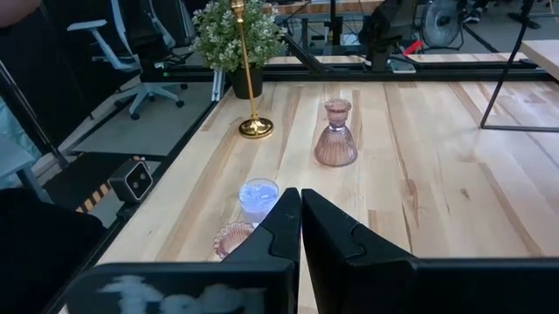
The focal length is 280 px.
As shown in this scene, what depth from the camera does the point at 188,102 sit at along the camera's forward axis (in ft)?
8.492

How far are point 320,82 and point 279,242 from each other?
678 millimetres

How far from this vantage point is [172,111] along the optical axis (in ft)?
8.157

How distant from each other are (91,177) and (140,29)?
1.461 meters

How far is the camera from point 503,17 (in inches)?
139.68

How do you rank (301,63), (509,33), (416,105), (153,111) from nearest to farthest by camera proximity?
1. (416,105)
2. (301,63)
3. (153,111)
4. (509,33)

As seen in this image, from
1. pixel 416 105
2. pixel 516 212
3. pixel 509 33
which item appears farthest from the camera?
pixel 509 33

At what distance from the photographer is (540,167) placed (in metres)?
0.406

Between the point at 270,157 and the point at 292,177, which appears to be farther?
the point at 270,157

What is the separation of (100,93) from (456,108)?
282.0 cm

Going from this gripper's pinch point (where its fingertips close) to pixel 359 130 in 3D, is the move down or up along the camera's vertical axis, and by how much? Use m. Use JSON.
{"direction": "up", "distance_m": 0.067}

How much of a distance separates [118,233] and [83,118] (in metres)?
2.420

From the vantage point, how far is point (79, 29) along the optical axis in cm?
211.0

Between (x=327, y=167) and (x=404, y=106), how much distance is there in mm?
249

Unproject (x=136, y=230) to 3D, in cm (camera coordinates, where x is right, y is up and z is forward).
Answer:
(-18.7, -9.7, 37.4)

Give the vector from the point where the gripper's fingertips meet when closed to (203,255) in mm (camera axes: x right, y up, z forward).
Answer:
(-98, -98, 227)

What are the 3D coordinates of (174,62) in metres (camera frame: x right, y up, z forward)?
(-0.295, 0.269, 0.805)

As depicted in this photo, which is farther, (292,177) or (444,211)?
(292,177)

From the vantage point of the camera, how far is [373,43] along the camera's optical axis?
633mm

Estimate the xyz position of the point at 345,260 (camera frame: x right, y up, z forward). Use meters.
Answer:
(0.014, -0.022, 0.061)

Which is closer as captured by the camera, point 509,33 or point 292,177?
point 292,177

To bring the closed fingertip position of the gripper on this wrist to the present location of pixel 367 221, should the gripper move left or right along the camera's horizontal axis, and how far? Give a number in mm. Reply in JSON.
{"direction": "right", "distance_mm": 101}

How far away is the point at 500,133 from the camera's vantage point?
47.6cm

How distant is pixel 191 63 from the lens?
2.590 ft

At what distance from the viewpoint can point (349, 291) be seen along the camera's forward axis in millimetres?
60

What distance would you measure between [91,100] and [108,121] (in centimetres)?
22.9

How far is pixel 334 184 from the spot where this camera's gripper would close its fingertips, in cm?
31.5
